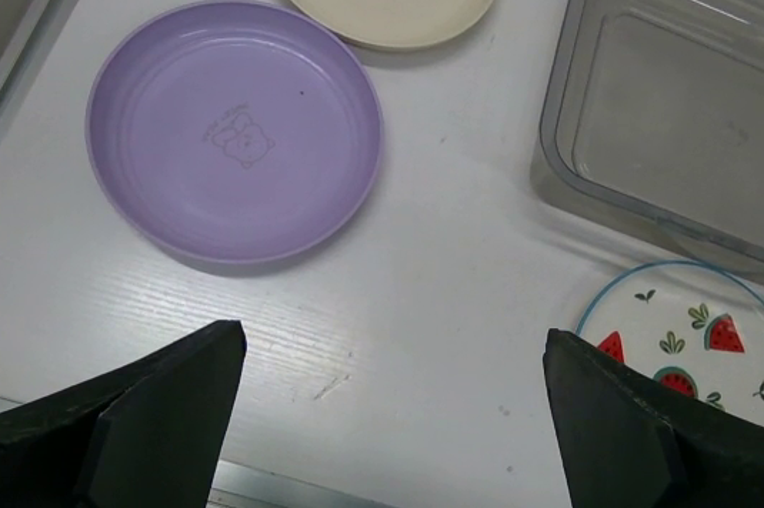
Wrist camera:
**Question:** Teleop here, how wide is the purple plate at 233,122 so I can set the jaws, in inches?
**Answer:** Approx. 8 in.

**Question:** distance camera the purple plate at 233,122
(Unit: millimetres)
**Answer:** Approx. 408 mm.

